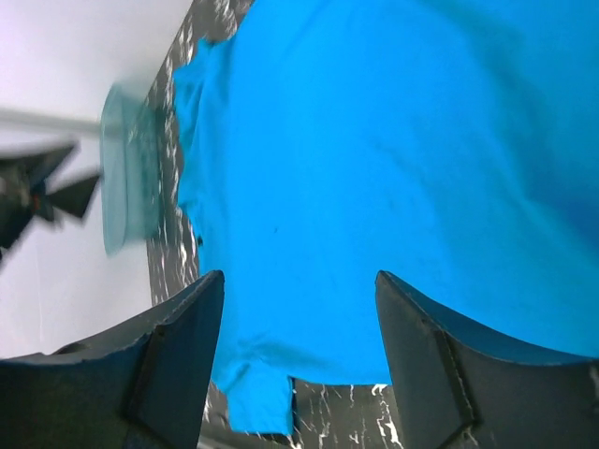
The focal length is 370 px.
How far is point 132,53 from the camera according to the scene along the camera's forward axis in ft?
2.39

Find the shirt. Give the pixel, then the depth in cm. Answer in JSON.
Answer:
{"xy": [393, 140], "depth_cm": 29.1}

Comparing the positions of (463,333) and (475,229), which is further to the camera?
(475,229)

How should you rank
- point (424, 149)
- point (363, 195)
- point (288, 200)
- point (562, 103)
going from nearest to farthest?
point (562, 103) < point (424, 149) < point (363, 195) < point (288, 200)

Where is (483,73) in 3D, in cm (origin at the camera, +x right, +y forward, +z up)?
(11.5, 23.2, 9.9)

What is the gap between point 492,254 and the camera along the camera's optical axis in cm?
23.2

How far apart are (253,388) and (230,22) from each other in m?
0.50

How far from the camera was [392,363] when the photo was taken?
12.1 cm

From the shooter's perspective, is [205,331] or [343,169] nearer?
[205,331]

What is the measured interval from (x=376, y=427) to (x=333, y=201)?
0.20m

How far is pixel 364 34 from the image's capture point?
31.1 cm

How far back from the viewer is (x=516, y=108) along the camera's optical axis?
0.22 m

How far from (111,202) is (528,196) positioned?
2.960ft

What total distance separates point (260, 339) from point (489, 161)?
33.7cm

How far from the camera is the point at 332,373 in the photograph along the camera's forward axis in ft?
1.16

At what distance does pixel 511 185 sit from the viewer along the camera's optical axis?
22.1 centimetres

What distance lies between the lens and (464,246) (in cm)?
24.6

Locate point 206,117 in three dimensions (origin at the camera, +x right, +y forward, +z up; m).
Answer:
(-0.145, 0.548, 0.167)
